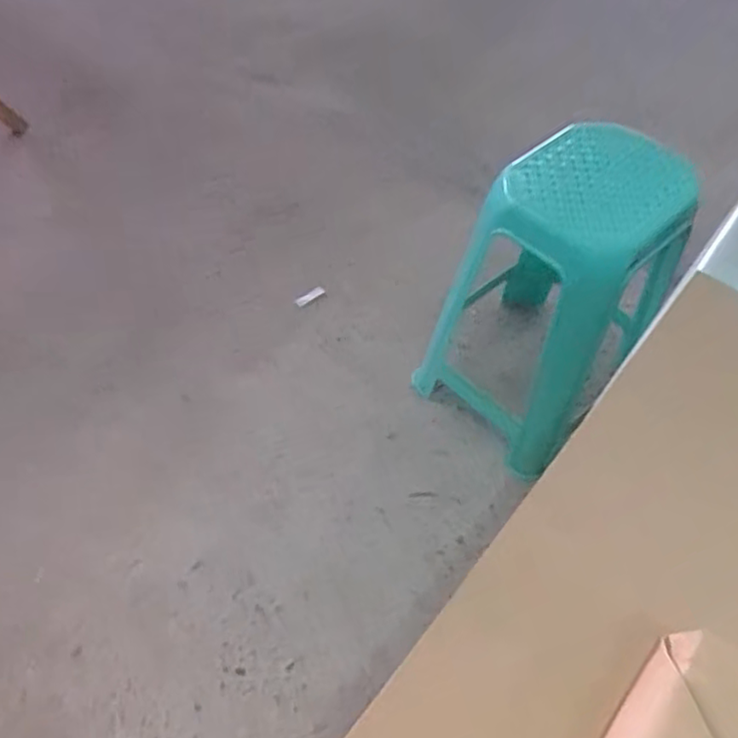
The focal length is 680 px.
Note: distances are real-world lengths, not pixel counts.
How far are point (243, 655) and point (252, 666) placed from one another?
2.5cm

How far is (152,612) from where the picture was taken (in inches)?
47.04

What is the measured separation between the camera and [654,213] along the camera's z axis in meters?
0.998

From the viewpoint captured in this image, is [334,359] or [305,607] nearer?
[305,607]

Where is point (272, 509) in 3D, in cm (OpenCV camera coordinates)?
(-18.3, 26.6, 128.9)

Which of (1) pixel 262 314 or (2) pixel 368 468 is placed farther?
(1) pixel 262 314

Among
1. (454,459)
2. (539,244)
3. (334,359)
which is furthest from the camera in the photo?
(334,359)

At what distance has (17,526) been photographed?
1276 millimetres

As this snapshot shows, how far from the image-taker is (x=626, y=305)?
1085 mm

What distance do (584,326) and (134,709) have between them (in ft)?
3.157

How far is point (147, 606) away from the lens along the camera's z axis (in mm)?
1201

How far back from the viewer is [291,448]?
4.521 feet

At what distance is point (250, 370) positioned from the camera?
4.814 ft

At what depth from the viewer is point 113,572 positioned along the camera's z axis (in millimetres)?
1225

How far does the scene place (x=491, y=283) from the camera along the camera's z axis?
1.386 m

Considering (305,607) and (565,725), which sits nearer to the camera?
(565,725)

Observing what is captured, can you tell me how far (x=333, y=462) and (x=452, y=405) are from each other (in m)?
0.276

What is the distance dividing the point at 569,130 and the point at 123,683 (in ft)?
3.751

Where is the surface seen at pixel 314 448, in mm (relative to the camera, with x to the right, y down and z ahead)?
(-110, 161, 1380)

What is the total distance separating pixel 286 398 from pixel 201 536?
339mm

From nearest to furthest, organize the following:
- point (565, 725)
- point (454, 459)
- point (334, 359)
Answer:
point (565, 725), point (454, 459), point (334, 359)

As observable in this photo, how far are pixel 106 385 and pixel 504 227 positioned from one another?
0.980 m

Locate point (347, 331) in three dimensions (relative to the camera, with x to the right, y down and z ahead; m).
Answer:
(-0.048, -0.084, 1.509)
